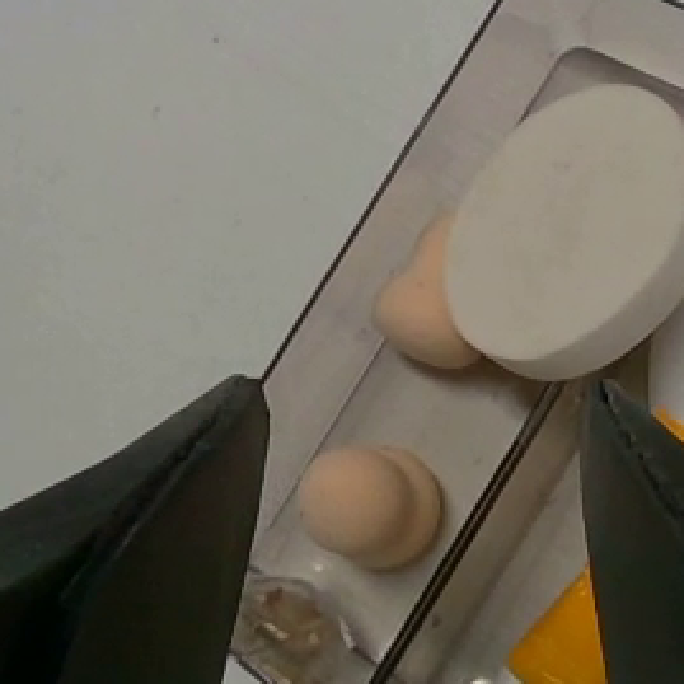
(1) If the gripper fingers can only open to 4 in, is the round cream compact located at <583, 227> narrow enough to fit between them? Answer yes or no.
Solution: Yes
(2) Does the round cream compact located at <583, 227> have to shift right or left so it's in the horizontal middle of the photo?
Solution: Left
